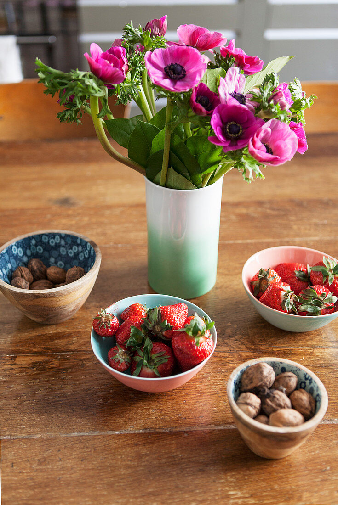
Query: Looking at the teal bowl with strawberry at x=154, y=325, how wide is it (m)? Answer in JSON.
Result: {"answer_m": 0.135}
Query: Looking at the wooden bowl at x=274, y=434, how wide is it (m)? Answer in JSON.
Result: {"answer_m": 0.095}
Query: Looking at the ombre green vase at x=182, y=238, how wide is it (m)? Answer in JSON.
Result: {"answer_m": 0.088}
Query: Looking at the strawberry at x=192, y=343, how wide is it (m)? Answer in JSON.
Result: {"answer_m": 0.043}
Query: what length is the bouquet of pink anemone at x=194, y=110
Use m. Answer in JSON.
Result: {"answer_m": 0.294}
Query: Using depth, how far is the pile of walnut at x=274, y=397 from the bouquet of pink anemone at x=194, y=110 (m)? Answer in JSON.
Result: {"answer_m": 0.301}
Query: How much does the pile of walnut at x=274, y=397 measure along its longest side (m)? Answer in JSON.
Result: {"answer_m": 0.078}
